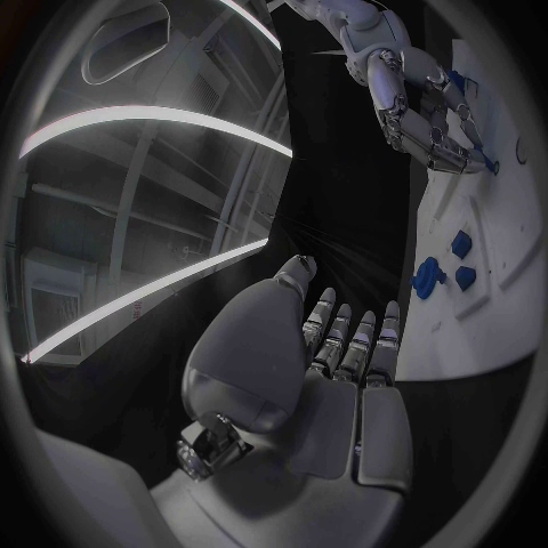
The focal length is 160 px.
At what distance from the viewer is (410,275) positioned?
0.811 ft
